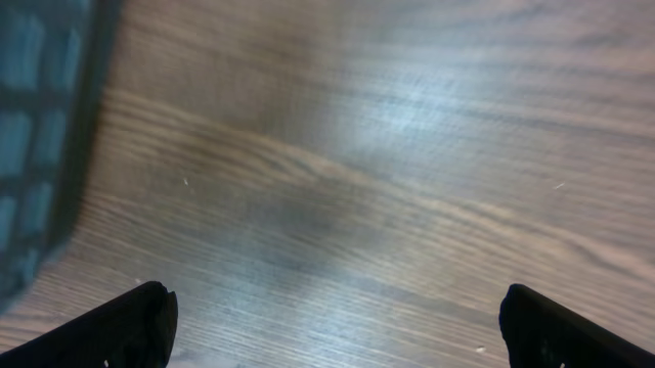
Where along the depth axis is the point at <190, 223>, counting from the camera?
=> The point at <190, 223> sits about 21.5 cm away.
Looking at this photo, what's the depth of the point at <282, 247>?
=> Estimated at 21.9 cm.
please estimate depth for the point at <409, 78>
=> Estimated at 19.7 cm.
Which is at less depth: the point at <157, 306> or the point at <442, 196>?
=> The point at <157, 306>.
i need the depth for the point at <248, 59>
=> Approximately 19.4 cm.
